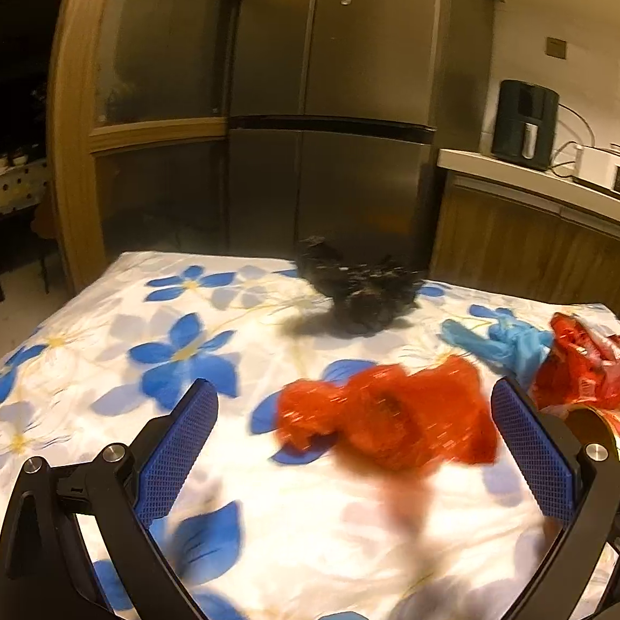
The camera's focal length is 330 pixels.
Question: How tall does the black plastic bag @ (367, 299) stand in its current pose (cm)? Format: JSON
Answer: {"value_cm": 8.0}

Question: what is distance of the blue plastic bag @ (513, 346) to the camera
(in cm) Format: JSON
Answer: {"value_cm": 25.4}

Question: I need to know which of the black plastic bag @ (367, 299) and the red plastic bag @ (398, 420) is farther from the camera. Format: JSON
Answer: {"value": "black plastic bag"}

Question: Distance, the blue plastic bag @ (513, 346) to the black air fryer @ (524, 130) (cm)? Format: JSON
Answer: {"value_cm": 93.8}

